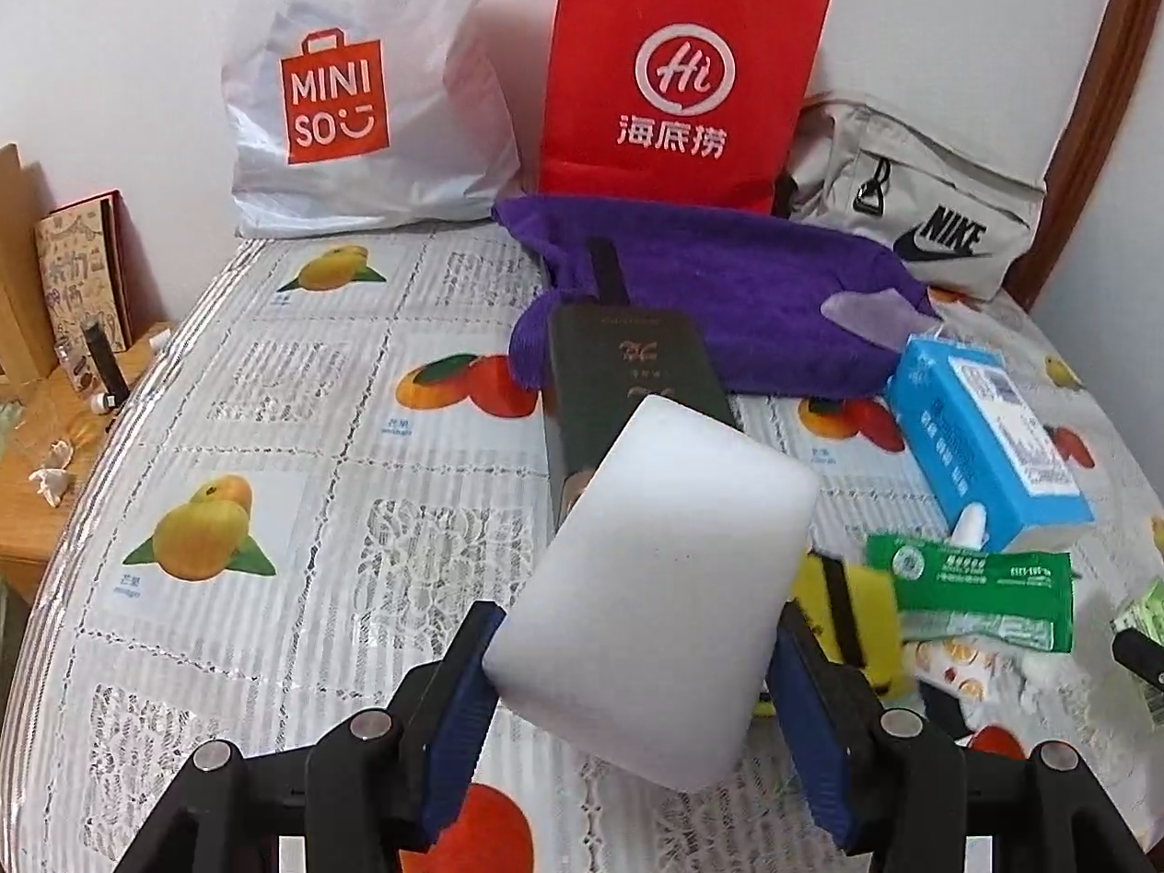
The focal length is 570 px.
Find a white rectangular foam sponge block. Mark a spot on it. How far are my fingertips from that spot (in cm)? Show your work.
Where the fingertips would meet: pixel (633, 617), depth ≈ 13.1 cm
White rectangular foam sponge block: pixel (657, 596), depth ≈ 10.3 cm
Forward = object depth - fingertip depth = 10.3 - 13.1 = -2.8 cm
Right of the fingertips ≈ 0.5 cm
Down from the fingertips ≈ -1.1 cm
Distance = sqrt(forward^2 + right^2 + down^2) = sqrt((-2.8)^2 + 0.5^2 + (-1.1)^2) = 3.0 cm
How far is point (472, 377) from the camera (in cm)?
32.0
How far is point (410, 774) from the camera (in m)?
0.07
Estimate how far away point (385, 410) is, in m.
0.29
